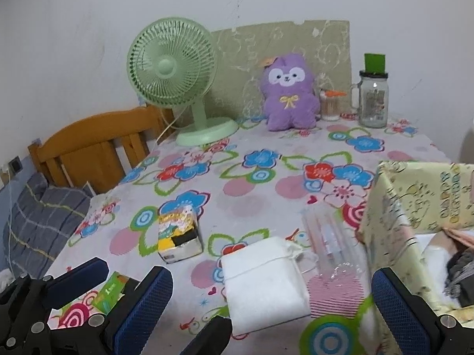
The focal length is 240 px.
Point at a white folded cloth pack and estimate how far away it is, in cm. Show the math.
Pixel: (262, 284)
Edges: (225, 293), (303, 276)
Apparent size = sqrt((303 - 225)^2 + (293 - 276)^2) = 80 px
Real size: about 7.2 cm
Distance = focal length * real size / apparent size = 240 * 7.2 / 80 = 21.6 cm
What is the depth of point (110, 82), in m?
0.638
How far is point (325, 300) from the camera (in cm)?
20.9
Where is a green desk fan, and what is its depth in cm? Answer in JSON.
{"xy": [180, 73], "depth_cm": 43.0}
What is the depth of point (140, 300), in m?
0.079
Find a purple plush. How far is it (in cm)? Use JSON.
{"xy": [290, 93], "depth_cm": 53.8}
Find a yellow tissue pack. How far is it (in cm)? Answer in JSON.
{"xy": [178, 237], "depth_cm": 26.8}
